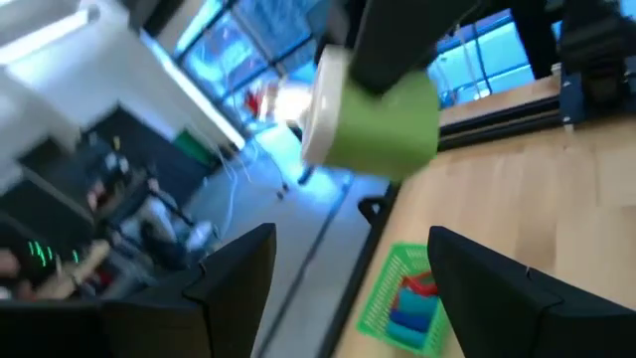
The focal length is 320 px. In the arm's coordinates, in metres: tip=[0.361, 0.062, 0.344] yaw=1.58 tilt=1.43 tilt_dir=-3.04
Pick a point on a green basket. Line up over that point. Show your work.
Green basket: at (407, 260)
Where the gripper would land: below the image
Error right in the image ≈ -0.051 m
Error up in the image ≈ 0.307 m
Image right, in the arm's axes = (cos(yaw), sin(yaw)) = (cos(1.58), sin(1.58)) = (-0.009, 1.000)
Image up, in the arm's axes = (-sin(yaw), cos(yaw)) = (-1.000, -0.009)
Move = error right * image right + error up * image up = -0.051 * (-0.009, 1.000) + 0.307 * (-1.000, -0.009) = (-0.307, -0.054) m
New position = tip + move = (0.361, 0.062) + (-0.307, -0.054) = (0.054, 0.008) m
Length of the move = sqrt((-0.307)^2 + (-0.054)^2) = 0.312 m
Lined up before the move (within 0.02 m)? 0.312 >= 0.02, so no
